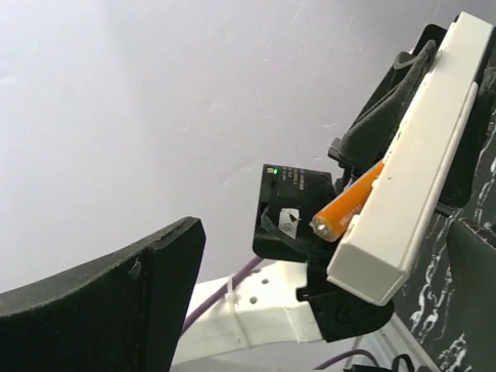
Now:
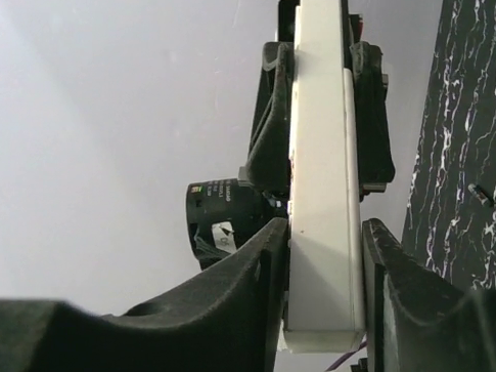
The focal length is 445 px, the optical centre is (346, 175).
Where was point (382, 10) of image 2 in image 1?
hidden
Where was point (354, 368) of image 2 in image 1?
out of view
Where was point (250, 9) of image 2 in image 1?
[312, 9]
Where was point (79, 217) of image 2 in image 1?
[97, 166]
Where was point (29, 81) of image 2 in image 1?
[85, 23]
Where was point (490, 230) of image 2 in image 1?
out of view
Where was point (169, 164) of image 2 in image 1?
[197, 135]
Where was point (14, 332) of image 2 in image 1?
on the gripper
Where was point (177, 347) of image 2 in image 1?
on the gripper
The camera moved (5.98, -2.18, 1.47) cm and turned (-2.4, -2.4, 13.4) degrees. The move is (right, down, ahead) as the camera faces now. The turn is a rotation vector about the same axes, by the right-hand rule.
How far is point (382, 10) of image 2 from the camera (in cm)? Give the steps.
In image 1: hidden, so can't triangulate
Depth ≈ 73.2 cm
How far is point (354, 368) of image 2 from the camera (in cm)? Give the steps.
In image 1: out of view, so can't triangulate
Depth ≈ 48.1 cm
